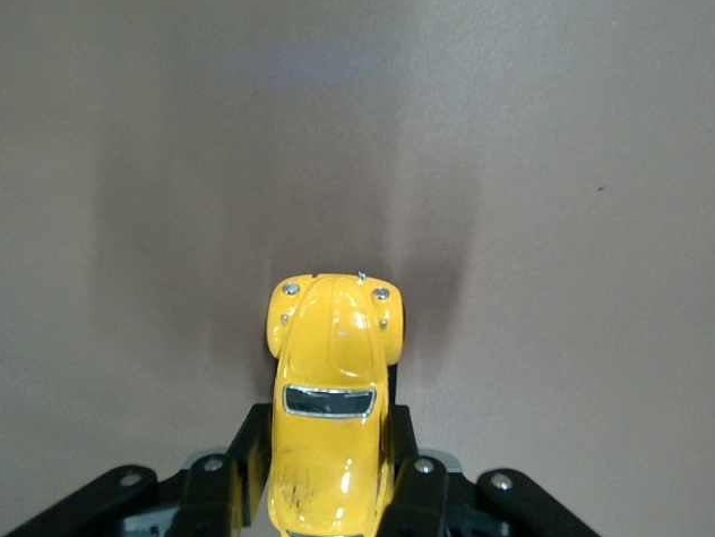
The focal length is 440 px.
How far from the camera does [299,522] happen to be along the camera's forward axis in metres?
0.140

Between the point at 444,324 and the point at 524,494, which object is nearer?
the point at 524,494

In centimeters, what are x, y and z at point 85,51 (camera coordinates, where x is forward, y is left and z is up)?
(15.6, 9.7, 7.7)

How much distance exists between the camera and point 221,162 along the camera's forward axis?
0.160m

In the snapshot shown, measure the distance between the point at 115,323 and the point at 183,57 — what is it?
0.333 ft

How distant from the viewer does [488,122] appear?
0.517 ft

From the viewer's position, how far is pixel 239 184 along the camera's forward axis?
0.528 ft

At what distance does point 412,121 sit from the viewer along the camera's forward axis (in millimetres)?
158

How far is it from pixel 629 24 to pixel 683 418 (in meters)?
0.151

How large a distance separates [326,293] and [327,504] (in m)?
0.068

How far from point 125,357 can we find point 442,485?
0.418 feet

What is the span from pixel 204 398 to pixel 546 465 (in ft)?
0.453

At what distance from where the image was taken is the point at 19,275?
16.5 centimetres

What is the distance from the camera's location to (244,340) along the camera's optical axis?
16.7cm

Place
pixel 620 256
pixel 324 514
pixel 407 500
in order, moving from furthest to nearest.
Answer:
1. pixel 620 256
2. pixel 324 514
3. pixel 407 500

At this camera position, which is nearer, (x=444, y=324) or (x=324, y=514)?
(x=324, y=514)

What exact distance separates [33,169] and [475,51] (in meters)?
0.166

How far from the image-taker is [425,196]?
0.527ft

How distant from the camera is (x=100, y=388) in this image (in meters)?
0.169

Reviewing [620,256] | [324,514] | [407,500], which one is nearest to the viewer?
[407,500]

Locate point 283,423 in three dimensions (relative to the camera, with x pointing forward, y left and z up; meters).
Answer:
(0.140, 0.024, -0.050)

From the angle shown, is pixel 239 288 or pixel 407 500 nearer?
pixel 407 500

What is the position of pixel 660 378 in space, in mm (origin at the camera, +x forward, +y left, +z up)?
(168, -118, -43)
